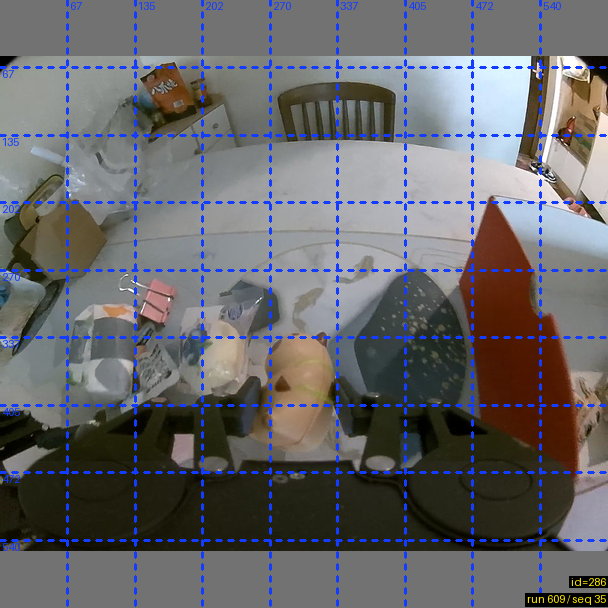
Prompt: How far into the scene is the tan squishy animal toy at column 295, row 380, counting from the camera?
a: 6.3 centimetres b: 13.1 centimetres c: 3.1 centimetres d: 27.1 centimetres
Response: b

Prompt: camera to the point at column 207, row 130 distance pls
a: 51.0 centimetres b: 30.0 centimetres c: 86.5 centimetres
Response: c

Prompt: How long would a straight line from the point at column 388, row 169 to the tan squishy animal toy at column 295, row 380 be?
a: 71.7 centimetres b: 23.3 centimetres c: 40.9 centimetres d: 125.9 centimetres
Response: c

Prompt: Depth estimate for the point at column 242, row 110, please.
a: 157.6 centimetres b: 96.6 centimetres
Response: b

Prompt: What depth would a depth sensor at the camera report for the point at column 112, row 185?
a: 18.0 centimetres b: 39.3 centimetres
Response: b

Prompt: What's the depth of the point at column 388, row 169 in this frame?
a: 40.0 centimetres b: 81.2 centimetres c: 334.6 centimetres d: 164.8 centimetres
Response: a

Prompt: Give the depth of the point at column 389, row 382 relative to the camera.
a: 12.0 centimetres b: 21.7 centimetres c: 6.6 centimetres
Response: b

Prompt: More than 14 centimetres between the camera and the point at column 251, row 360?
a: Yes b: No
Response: a

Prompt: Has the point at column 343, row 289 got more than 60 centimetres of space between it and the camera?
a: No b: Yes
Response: a

